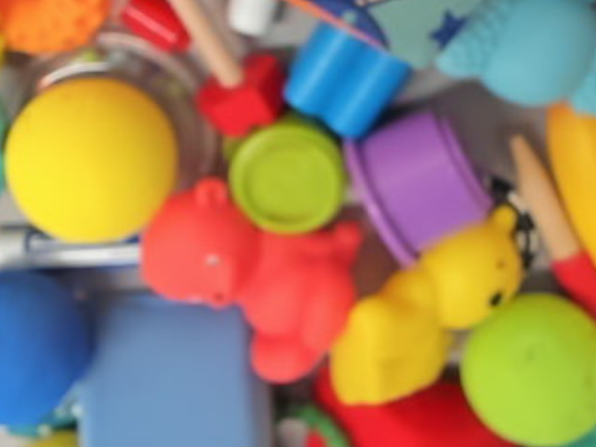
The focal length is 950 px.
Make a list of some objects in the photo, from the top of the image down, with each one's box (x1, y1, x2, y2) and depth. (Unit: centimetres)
- light blue block: [285, 23, 413, 140]; 35.4 cm
- yellow ball: [6, 77, 177, 243]; 34.2 cm
- purple toy cup: [345, 111, 492, 266]; 34.6 cm
- red rubber bear: [141, 179, 362, 383]; 36.8 cm

